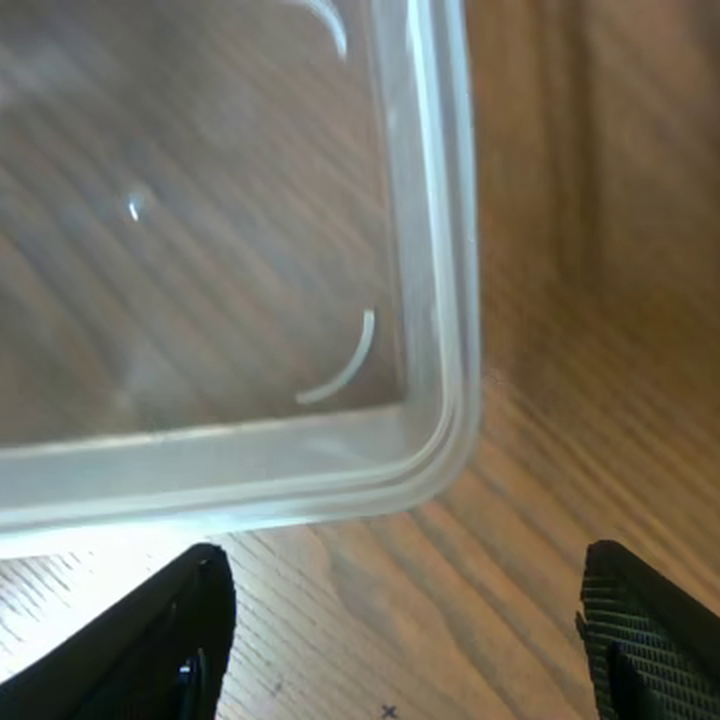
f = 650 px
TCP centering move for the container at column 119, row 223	left 10 centimeters, then up 2 centimeters
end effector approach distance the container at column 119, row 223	15 centimeters
